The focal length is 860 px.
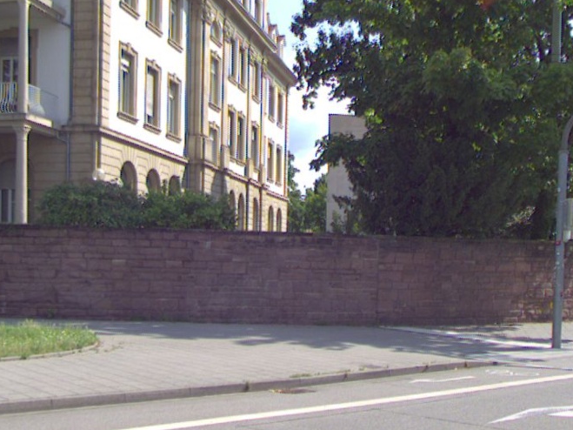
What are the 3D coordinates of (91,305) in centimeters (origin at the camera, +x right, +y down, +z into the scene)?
(-474, 210, 2057)

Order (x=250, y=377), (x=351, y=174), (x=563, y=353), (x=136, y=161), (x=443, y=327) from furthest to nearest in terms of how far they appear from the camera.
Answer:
(x=136, y=161), (x=351, y=174), (x=443, y=327), (x=563, y=353), (x=250, y=377)

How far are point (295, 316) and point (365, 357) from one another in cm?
721

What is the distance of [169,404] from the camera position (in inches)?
391

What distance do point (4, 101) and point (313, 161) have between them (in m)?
13.5

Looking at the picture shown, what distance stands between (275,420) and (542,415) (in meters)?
3.06

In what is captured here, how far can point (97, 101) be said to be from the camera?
108 feet

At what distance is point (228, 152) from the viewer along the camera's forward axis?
4841 cm

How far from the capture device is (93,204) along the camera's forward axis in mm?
20679

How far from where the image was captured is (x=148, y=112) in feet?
128

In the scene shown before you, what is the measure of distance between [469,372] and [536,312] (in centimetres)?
1257

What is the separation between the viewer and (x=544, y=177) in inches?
962

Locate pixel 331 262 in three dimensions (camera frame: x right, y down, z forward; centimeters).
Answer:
(114, 119, 2225)

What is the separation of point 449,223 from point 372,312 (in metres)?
3.15

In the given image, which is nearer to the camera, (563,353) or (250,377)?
(250,377)

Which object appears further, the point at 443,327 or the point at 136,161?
the point at 136,161

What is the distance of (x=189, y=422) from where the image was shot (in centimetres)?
860

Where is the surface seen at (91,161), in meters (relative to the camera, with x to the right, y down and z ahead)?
(-7.47, -1.97, 32.76)

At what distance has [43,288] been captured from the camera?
20413 millimetres

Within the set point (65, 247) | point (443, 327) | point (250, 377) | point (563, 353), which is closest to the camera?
point (250, 377)

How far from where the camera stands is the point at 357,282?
22.5 m

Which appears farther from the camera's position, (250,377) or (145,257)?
(145,257)

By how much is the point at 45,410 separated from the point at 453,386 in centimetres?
586
